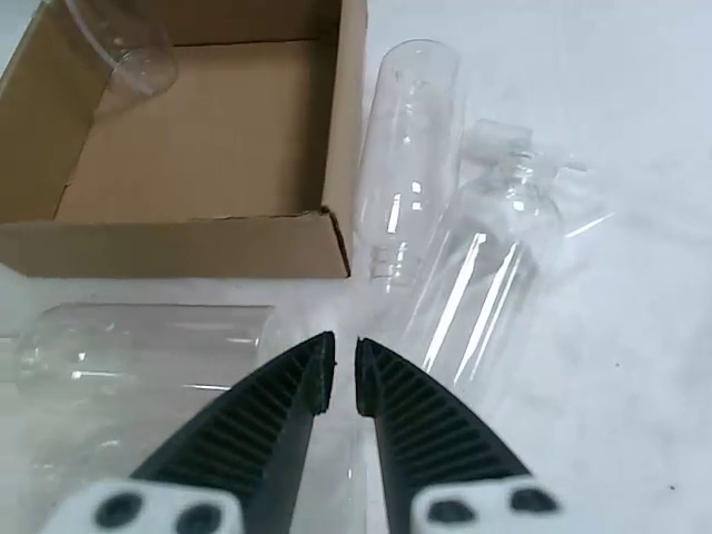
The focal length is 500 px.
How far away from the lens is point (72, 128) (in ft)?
0.895

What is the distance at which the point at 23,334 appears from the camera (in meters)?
0.229

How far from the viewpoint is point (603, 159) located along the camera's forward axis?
243 millimetres

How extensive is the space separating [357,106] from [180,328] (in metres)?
0.136

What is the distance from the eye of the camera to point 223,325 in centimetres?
22.0

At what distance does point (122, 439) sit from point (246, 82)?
196 mm

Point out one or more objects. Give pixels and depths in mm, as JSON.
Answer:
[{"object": "box", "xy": [211, 247], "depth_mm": 203}]

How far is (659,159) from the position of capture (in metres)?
0.240

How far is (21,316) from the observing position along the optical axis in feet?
0.768

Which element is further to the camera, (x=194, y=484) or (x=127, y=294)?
(x=127, y=294)

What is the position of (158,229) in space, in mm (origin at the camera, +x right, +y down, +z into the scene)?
(-80, -15, 193)

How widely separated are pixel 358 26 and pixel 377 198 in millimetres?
93

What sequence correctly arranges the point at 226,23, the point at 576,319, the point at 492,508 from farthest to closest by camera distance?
the point at 226,23
the point at 576,319
the point at 492,508

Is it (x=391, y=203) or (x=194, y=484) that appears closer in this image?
(x=194, y=484)

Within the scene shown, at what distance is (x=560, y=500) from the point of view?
75 mm

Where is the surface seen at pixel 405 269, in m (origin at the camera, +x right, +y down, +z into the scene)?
(0.017, 0.001, 0.226)

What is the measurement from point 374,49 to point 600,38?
0.127 metres

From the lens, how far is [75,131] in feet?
0.901
